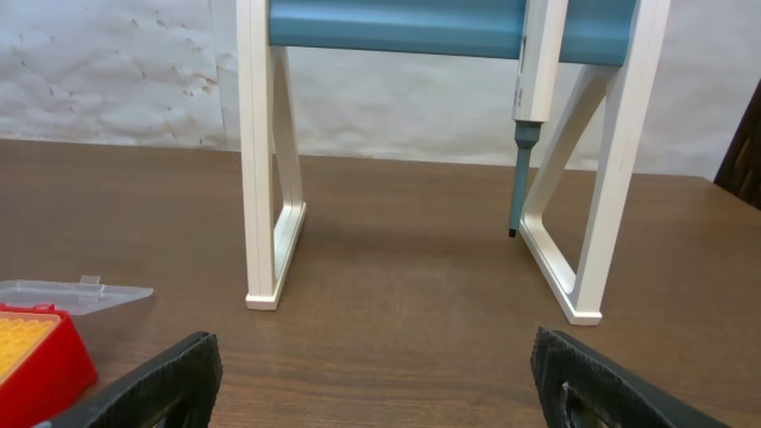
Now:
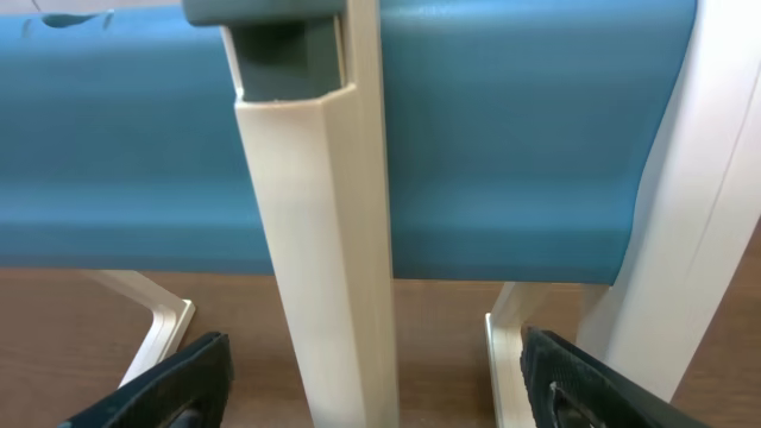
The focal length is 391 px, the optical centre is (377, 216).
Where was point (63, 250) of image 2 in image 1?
[404, 37]
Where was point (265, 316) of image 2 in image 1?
[361, 215]
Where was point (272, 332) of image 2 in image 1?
[369, 223]
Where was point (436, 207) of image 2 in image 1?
[574, 26]
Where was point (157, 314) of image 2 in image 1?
[286, 203]
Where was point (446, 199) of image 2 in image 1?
[578, 23]
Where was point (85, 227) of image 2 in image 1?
[421, 26]
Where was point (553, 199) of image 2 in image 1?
[616, 26]
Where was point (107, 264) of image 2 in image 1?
[421, 48]
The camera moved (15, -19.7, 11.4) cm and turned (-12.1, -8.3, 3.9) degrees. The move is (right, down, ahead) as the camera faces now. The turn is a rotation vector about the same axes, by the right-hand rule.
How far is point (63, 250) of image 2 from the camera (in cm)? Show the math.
Match in image 1: (404, 37)
Lens distortion: small
Without the rotation = (404, 37) rotated by (12.1, 8.3, -3.9) degrees = (452, -85)
Parallax in x = 452 - 63 = 389 px
Pixels from centre = 452 - 377 = 75 px
Depth = (focal length × move right - pixels from centre × move ahead) / parallax = (391 × 15 - 75 × 11.4) / 389 = (5865 - 855) / 389 = 5010 / 389 = 12.9 cm
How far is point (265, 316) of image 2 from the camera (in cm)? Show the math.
Match in image 1: (361, 215)
Lens distortion: small
Without the rotation = (361, 215) rotated by (12.1, 8.3, -3.9) degrees = (415, 130)
Parallax in y = 130 - 316 = -186 px
Pixels from centre = 130 - 216 = -86 px
Depth = (focal length × move down - pixels from centre × move ahead) / parallax = (391 × (-19.7) - (-86) × 11.4) / (-186) = (-7702.7 - (-980.4)) / (-186) = -6722.3 / (-186) = 36.1 cm
